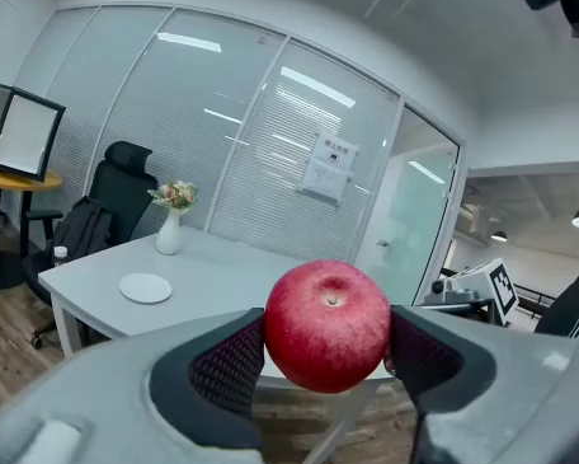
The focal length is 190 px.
Out of the red apple at (326, 326) and the point at (443, 134), which one is the farther away?
The point at (443, 134), I'd say.
closest to cam between the point at (235, 251) and the point at (464, 111)?
The point at (235, 251) is in front.
Given the point at (243, 51) and the point at (249, 384), return the one closer to the camera.
The point at (249, 384) is in front.
The point at (306, 172) is how far from the camera in metres? Round it.
Somewhere near 1.4 metres.
How far back from the lens is the point at (255, 158) in metres? Round it.
It's about 1.3 metres away.
For the log: distance between the red apple at (326, 326) and the point at (255, 158) in metres? Round it.
~1.4 metres
